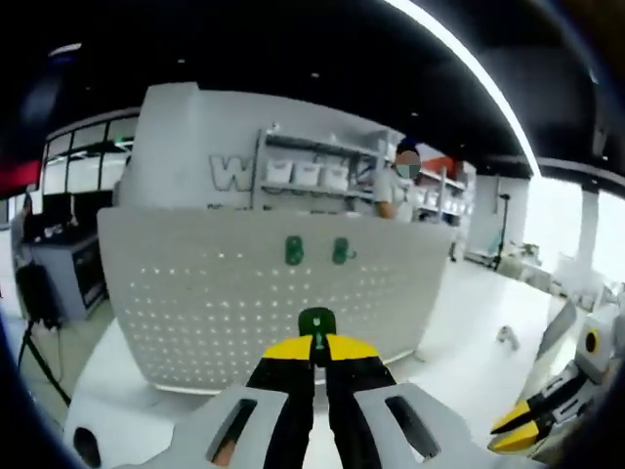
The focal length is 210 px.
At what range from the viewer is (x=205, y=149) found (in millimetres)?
2209

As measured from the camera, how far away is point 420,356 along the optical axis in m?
0.476

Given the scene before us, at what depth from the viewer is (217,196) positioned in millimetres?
2424

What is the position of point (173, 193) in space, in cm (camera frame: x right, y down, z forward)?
(-171.4, -54.1, 204.7)

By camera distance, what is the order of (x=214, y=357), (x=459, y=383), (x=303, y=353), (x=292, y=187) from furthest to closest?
1. (x=292, y=187)
2. (x=459, y=383)
3. (x=214, y=357)
4. (x=303, y=353)

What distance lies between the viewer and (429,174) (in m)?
2.991

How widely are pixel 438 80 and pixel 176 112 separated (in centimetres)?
335.9

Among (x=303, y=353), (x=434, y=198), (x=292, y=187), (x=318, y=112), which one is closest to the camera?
(x=303, y=353)

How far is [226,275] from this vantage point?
27.5 cm

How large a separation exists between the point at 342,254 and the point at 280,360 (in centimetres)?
26.0

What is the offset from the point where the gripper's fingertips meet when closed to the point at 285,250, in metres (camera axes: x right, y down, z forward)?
(-0.040, -0.033, 0.174)

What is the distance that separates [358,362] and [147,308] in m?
0.333

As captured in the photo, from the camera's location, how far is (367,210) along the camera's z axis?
312.6 cm

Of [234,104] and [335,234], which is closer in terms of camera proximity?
[335,234]

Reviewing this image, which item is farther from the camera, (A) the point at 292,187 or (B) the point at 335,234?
(A) the point at 292,187

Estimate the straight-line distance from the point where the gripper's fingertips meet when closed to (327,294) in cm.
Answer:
22.3

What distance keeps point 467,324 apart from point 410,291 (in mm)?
490

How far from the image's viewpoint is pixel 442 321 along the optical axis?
0.653 m

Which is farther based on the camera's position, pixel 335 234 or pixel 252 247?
pixel 335 234

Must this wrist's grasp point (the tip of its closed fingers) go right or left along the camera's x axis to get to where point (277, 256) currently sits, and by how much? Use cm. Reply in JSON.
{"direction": "left", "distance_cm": 5.2}

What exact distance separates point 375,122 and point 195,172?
2.855m

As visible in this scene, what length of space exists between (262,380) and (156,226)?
0.263 meters

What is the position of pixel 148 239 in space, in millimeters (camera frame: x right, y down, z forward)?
(-233, 1, 223)

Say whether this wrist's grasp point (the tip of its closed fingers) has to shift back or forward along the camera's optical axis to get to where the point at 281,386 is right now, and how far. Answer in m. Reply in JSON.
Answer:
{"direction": "back", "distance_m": 0.062}

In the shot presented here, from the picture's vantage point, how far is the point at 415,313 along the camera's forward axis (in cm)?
45.0

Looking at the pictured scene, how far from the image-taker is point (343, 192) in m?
2.424

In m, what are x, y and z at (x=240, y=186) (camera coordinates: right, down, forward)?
(-0.963, -0.680, 2.507)
